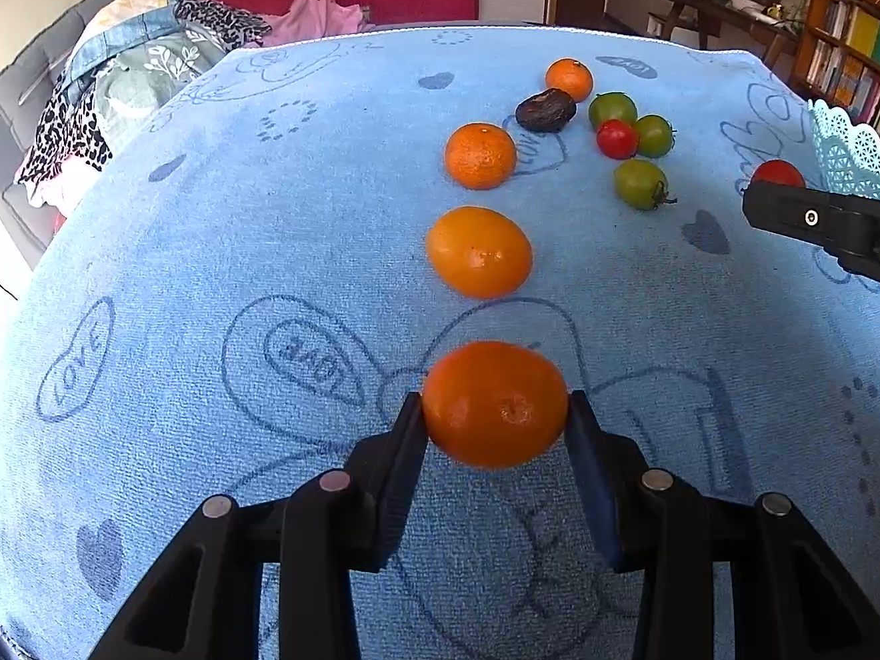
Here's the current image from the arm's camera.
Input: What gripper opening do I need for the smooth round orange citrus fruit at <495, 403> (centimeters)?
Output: 4 cm
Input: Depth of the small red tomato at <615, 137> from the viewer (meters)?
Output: 0.24 m
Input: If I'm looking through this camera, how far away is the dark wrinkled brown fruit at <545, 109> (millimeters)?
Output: 255 mm
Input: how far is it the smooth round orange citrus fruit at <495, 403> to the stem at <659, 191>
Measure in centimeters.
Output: 16 cm
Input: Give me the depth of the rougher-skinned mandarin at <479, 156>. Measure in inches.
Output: 8 in
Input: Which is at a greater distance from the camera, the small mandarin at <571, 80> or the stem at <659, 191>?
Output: the small mandarin
